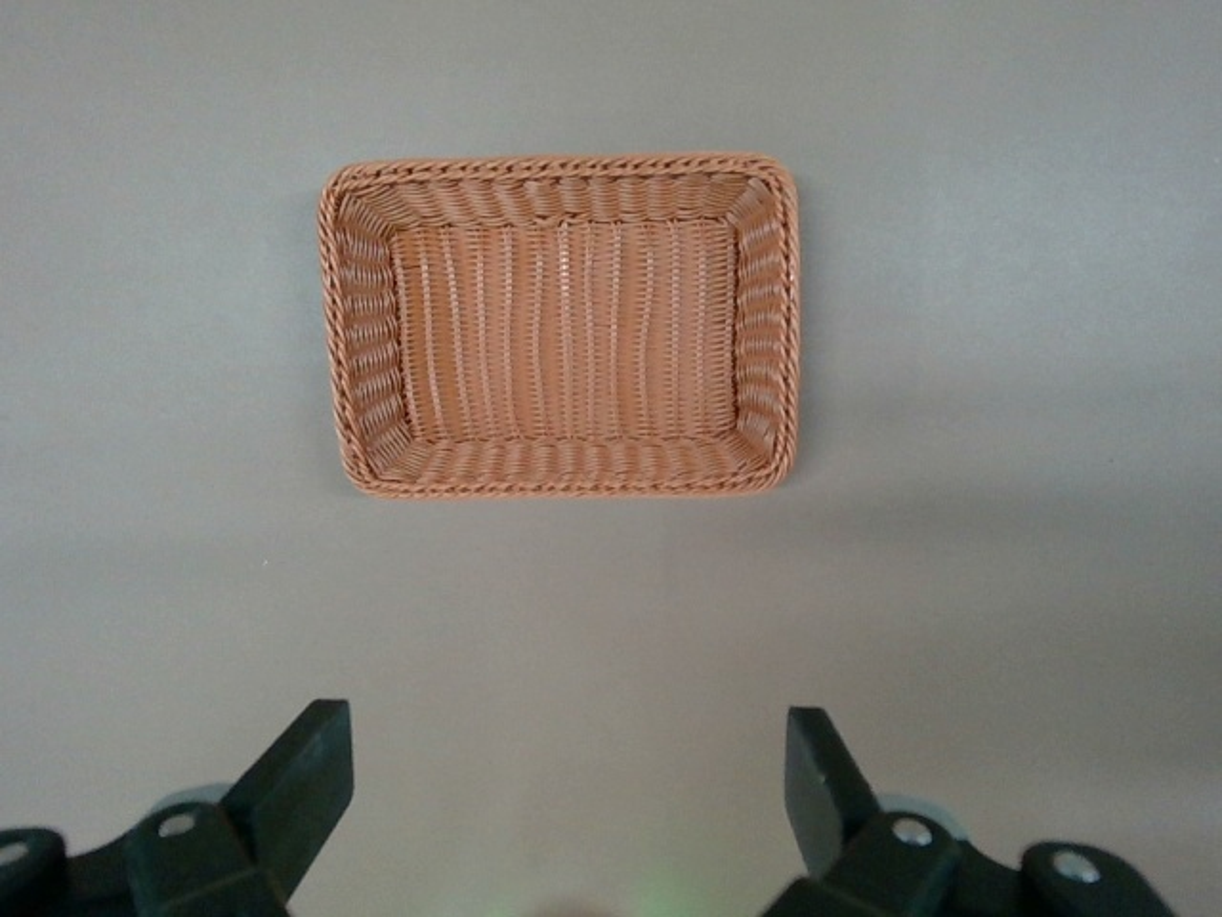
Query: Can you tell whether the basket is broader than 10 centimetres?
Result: Yep
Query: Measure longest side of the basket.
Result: 34.3 centimetres
